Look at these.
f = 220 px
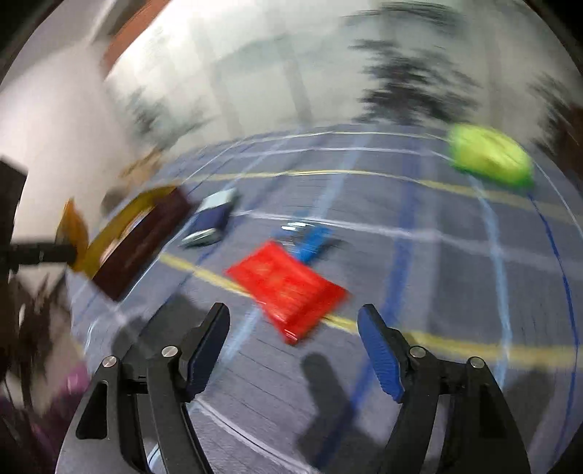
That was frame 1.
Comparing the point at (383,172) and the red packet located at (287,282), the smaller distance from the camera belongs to the red packet located at (287,282).
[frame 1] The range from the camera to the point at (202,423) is 121 millimetres.
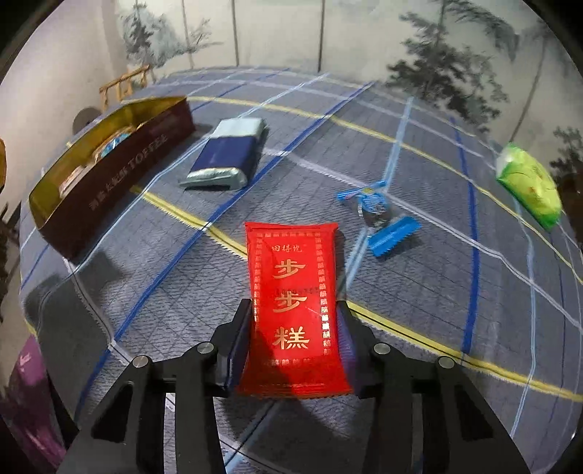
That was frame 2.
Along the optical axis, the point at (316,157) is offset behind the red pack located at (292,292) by 89 millimetres.
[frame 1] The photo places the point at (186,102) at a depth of 1284 millimetres.
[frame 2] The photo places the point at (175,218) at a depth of 168 millimetres.
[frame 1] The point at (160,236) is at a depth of 324 millimetres.
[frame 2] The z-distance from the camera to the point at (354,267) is 146 millimetres.
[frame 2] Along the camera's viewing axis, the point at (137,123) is 282 millimetres out.
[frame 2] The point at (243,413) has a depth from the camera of 96 millimetres.
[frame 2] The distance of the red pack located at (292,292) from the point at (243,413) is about 76 millimetres.
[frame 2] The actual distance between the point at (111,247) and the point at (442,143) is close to 431 millimetres.
